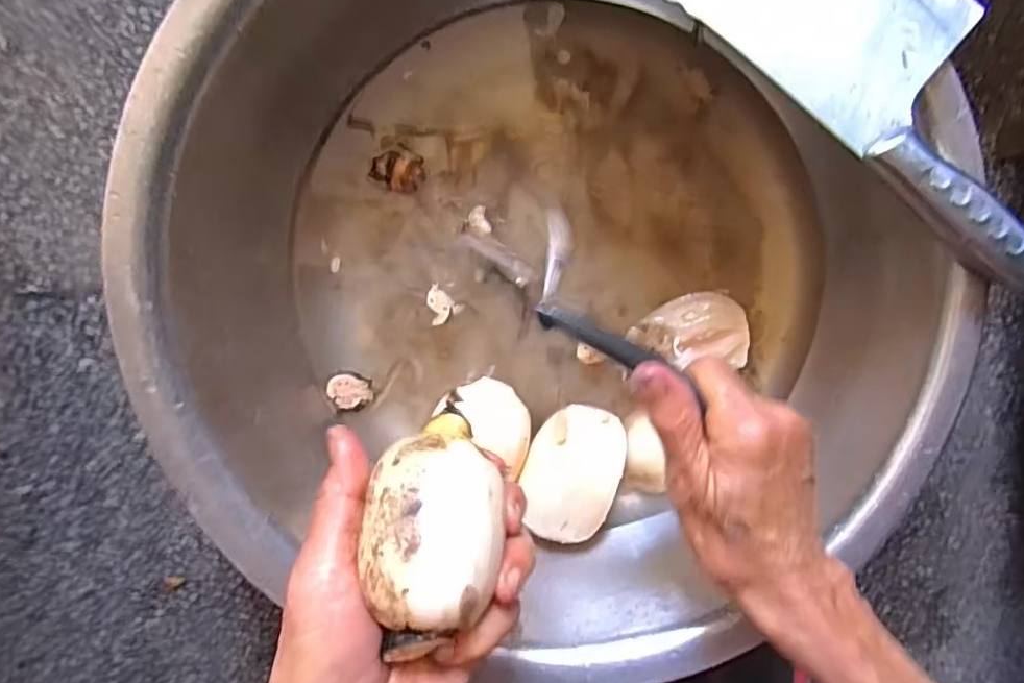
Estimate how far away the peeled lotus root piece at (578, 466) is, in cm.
40.1
